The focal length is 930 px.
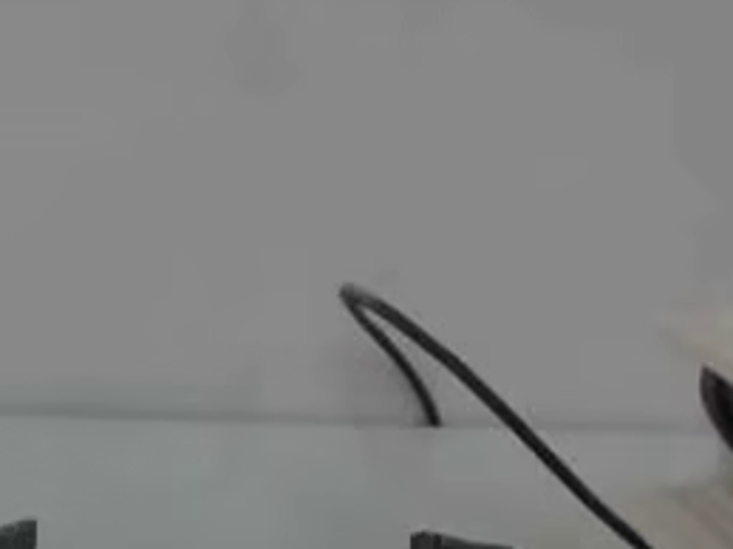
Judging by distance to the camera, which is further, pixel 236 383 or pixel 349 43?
pixel 236 383

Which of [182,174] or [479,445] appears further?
[479,445]

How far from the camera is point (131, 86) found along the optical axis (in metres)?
0.480

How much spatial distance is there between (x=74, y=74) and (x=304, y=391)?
0.764 feet

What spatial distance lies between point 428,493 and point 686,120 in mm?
254

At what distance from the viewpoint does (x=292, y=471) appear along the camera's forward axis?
0.526 meters

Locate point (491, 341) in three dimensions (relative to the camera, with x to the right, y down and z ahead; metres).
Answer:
(0.073, 0.042, 0.600)

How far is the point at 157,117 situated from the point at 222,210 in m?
0.064

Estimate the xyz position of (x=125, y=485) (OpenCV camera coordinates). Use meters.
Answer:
(-0.128, 0.112, 0.478)

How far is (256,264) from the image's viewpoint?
1.759ft

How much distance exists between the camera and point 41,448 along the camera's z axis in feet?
1.632

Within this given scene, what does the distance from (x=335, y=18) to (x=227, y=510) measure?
0.859 ft

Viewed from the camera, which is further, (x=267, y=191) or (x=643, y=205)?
(x=643, y=205)

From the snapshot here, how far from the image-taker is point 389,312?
52.3 centimetres

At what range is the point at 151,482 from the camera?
486 mm

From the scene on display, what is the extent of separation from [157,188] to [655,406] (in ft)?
1.181

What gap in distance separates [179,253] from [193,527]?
0.507ft

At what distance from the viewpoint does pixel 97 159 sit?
1.603 feet

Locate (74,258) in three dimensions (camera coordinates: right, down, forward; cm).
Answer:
(-16.3, -0.9, 50.4)

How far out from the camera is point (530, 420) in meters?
0.632

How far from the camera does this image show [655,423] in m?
0.659
